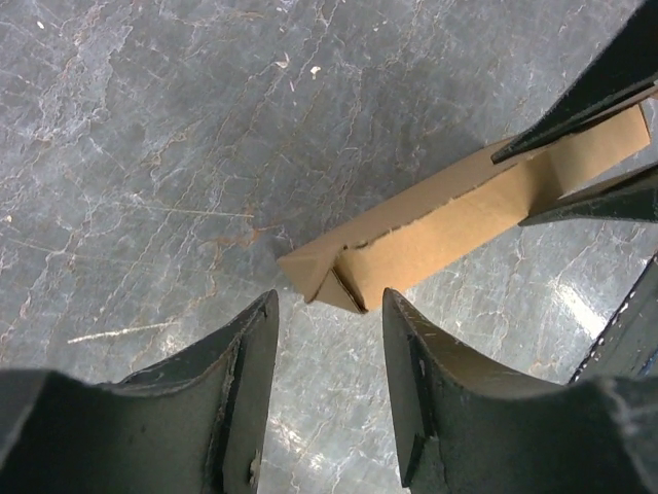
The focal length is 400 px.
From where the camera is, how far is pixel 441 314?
1.085 ft

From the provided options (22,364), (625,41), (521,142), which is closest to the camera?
(625,41)

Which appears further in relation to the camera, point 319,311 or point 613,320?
point 613,320

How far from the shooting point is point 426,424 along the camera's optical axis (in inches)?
3.18

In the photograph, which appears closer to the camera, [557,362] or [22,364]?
[22,364]

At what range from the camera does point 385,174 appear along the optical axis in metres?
0.32

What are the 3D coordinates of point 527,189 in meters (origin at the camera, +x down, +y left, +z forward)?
(-0.028, -0.094, 0.197)

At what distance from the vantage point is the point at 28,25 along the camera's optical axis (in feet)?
0.84

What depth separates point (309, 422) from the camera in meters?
0.30

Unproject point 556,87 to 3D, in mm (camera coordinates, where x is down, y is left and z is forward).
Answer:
(-148, -206, 371)

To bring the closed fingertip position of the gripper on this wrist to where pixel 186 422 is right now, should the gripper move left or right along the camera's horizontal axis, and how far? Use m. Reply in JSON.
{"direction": "left", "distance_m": 0.019}

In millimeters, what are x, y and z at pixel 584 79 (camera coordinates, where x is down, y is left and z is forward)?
(-63, -93, 149)

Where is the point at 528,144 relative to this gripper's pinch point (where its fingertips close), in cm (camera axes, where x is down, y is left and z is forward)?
(-6.7, -9.2, 3.6)

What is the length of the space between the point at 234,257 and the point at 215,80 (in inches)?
5.00

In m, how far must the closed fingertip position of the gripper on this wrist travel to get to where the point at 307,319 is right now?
0.15

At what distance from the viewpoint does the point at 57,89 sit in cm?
25.8

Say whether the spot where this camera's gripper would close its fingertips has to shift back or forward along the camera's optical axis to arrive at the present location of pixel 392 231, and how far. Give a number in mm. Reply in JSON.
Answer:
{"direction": "forward", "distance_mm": 23}

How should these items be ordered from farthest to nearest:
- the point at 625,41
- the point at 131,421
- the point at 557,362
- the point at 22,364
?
the point at 557,362
the point at 22,364
the point at 625,41
the point at 131,421

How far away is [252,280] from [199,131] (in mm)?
111

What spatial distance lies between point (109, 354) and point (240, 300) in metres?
0.09

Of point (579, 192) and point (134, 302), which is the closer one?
point (579, 192)

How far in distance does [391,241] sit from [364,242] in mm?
12

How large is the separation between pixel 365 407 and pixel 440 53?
0.29 meters

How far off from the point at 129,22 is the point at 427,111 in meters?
0.23

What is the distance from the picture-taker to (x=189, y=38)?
0.28 m

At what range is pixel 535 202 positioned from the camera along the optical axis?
7.84 inches

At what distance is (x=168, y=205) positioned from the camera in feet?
0.90
